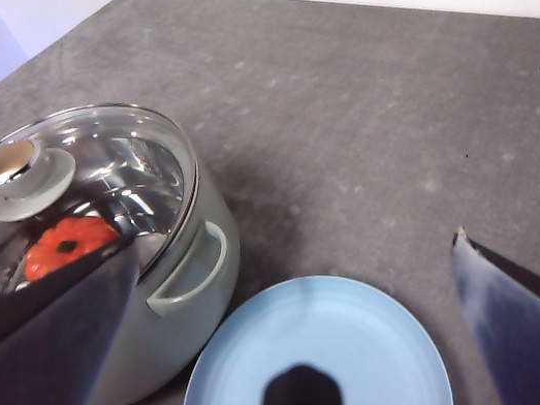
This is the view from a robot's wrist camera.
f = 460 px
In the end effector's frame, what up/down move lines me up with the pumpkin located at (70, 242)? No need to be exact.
Move the gripper 13 cm down.
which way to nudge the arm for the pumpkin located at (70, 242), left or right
For the pumpkin located at (70, 242), it's left.
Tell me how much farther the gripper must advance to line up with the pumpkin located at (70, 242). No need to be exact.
The pumpkin located at (70, 242): 22 cm.
